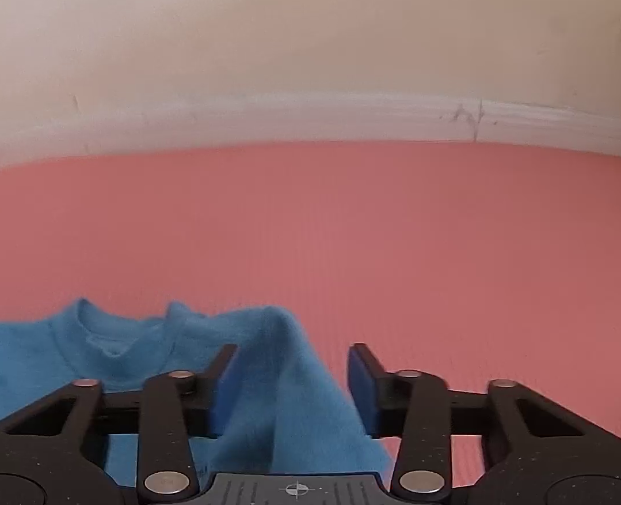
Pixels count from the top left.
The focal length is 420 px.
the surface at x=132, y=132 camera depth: 0.560 m
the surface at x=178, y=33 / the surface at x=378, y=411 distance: 0.549 m
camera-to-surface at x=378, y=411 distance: 0.095 m
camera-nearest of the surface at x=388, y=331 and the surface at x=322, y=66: The surface at x=388, y=331
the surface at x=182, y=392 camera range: 0.093 m
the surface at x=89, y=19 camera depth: 0.463 m
